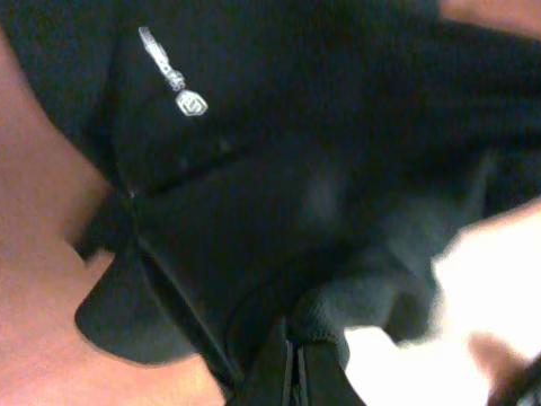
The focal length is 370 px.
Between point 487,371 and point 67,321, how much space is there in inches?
20.96

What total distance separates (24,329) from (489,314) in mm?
567

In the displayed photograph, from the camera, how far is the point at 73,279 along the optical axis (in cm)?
35.5

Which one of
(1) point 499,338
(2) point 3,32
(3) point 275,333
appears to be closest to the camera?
(3) point 275,333

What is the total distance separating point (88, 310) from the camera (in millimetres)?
349

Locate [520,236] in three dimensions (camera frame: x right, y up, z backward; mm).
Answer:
(399, -53, -551)

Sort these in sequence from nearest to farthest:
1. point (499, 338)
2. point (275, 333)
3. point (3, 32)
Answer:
point (275, 333) < point (3, 32) < point (499, 338)

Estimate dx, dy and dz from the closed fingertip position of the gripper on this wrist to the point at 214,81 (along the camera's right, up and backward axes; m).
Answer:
(-0.062, 0.155, -0.276)

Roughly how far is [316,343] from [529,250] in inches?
24.81

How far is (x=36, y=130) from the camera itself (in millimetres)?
365

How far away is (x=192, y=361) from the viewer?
1.232ft

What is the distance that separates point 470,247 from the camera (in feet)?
1.687

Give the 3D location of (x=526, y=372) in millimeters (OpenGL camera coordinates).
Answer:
(387, -257, -518)

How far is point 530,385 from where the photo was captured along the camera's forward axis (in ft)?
1.688

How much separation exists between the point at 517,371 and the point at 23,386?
2.020 ft

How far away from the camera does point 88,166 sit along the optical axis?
37.4cm

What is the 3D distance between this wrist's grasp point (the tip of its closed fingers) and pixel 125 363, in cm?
32.2

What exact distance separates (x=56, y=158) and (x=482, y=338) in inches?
22.74

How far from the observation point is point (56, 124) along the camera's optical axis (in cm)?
36.8

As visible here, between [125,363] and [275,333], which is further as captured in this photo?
[125,363]

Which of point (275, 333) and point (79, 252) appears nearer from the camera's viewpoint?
point (275, 333)

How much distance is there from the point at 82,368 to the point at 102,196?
0.523 feet

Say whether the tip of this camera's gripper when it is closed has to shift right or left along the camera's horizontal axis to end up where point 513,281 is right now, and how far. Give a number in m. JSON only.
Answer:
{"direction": "right", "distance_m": 0.368}

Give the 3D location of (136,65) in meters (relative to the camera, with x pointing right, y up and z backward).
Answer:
(-0.131, 0.135, -0.372)

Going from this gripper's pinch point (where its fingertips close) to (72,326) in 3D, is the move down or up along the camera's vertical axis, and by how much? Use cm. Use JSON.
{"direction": "down", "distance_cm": 8.0}

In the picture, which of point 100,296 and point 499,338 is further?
point 499,338

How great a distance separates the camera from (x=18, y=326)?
336 mm
